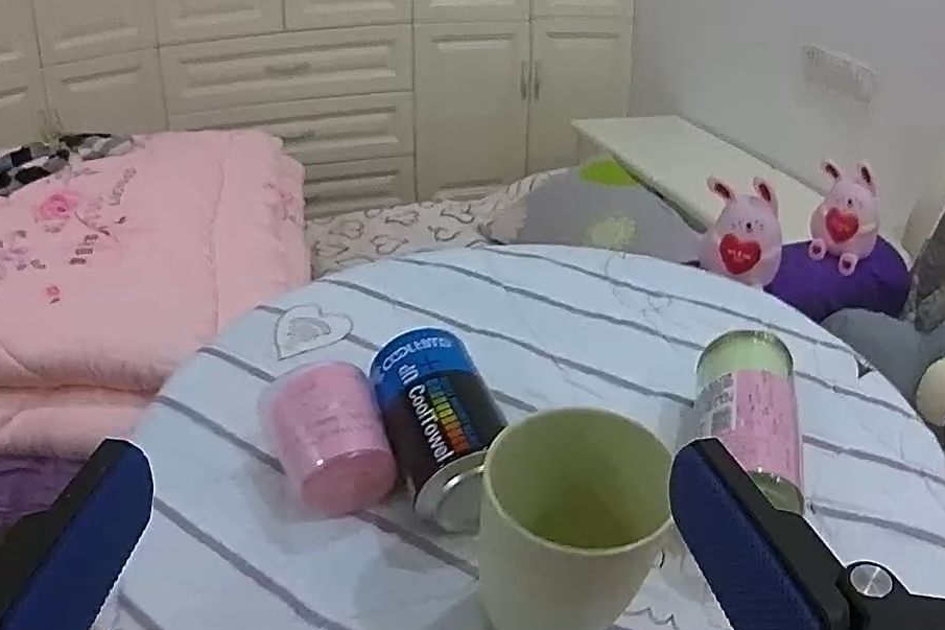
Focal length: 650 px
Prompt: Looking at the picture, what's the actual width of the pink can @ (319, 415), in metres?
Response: 0.059 m

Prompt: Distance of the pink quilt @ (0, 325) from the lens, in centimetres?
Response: 78.3 cm

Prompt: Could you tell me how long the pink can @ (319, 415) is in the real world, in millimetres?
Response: 86 mm

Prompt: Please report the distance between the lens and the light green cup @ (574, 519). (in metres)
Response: 0.291 m

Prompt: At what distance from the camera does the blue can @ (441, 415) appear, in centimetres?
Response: 33.1 cm

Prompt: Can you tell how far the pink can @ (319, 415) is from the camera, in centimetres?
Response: 34.1 cm

